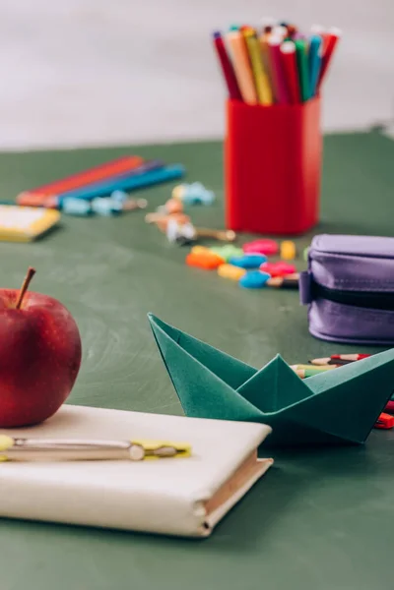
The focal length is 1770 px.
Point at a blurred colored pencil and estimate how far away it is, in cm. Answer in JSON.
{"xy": [258, 68], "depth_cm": 129.0}
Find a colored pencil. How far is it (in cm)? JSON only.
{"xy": [127, 183], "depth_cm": 143.9}
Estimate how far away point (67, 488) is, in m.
0.90
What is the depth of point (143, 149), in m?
1.56
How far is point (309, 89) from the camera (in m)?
1.31
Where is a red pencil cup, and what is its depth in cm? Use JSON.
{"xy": [273, 167], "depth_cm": 131.1}
